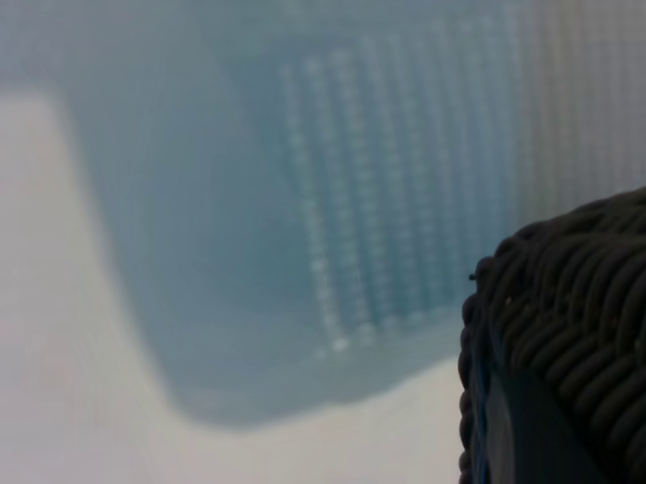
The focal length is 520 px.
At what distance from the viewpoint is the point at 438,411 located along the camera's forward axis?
19.5 centimetres
